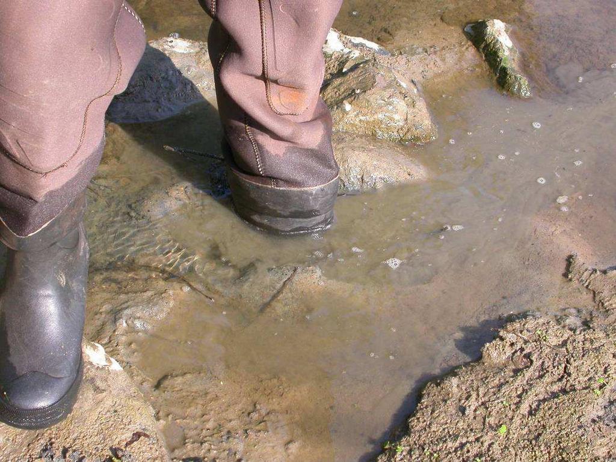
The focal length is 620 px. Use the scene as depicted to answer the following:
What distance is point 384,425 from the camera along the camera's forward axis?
1766mm

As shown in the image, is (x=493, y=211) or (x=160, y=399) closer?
(x=160, y=399)

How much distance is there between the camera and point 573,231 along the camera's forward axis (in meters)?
2.35

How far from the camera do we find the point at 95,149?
62.6 inches

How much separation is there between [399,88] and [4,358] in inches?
81.3

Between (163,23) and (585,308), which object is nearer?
(585,308)

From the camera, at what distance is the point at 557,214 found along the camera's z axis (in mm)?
2436

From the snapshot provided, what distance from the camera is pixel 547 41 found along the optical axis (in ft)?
11.5

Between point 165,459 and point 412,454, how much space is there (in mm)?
648

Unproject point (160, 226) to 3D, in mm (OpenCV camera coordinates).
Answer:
(-549, -16, 2297)

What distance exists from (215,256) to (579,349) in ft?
4.03

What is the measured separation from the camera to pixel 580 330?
188cm

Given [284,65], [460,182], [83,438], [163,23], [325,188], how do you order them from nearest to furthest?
[83,438], [284,65], [325,188], [460,182], [163,23]

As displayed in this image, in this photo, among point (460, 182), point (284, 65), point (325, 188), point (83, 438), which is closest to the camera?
point (83, 438)

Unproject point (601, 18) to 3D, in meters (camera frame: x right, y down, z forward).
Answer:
(1.75, -1.27, 3.67)

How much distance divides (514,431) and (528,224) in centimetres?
100

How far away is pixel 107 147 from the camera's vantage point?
8.66ft

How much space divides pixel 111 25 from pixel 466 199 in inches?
62.5

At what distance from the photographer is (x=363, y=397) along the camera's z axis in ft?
6.02

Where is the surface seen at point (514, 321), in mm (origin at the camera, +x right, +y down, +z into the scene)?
(660, 289, 1971)

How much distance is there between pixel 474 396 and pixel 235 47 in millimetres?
1232

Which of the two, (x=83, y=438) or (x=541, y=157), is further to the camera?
(x=541, y=157)

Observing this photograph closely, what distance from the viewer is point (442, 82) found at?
3.25 metres
